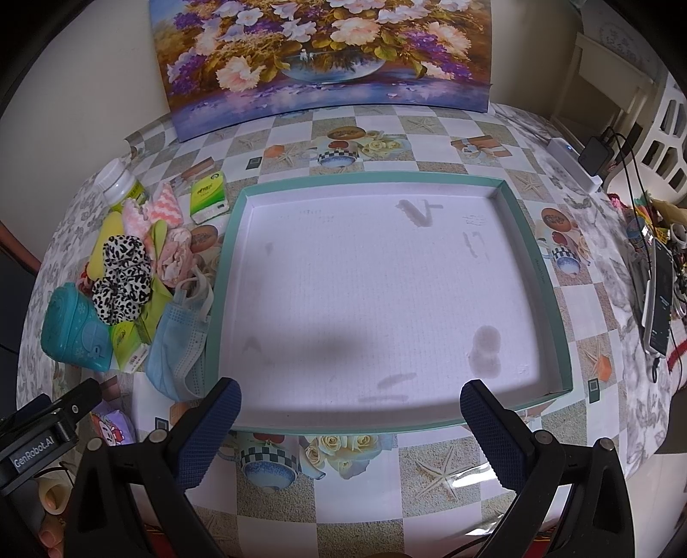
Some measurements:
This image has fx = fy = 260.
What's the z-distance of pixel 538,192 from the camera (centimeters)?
I'd say 27.2 cm.

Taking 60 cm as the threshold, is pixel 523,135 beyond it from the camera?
nope

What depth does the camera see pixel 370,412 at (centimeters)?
Maybe 18.9 cm.

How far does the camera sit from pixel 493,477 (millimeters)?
158 mm or so.

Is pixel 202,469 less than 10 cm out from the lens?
yep

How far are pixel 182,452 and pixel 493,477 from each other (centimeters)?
Approximately 22.1 cm.

